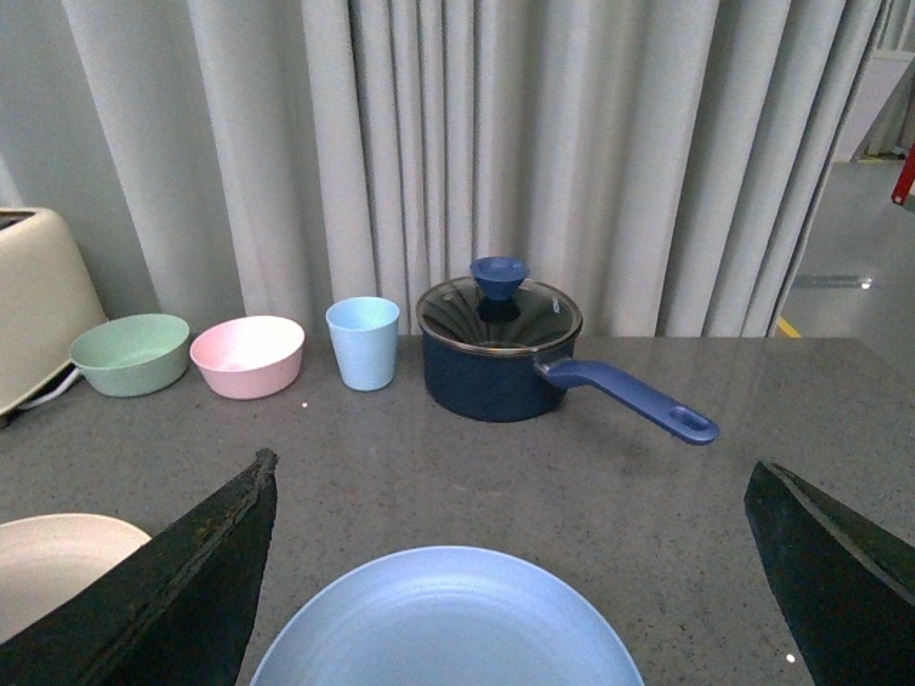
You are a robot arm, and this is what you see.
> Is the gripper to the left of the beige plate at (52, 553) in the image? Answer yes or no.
no
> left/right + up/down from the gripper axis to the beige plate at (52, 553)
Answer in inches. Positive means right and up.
-11.7, -10.1
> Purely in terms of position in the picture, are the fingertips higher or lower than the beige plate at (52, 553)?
higher
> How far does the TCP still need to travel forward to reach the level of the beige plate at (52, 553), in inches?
7.8
